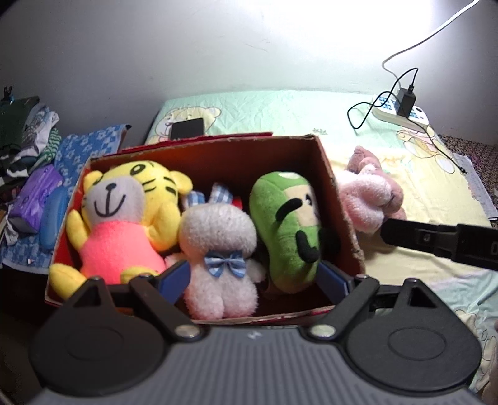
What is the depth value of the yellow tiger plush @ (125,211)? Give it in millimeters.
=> 194 mm, roughly.
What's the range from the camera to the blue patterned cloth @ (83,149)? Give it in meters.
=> I'd say 0.478 m.
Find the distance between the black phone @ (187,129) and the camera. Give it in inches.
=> About 17.9 in from the camera.
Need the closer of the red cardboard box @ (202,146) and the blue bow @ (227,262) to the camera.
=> The blue bow is nearer.
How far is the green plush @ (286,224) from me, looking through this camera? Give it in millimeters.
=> Somewhere near 216 mm.
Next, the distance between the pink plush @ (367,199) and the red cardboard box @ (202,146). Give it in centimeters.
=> It comes to 20.0 cm.
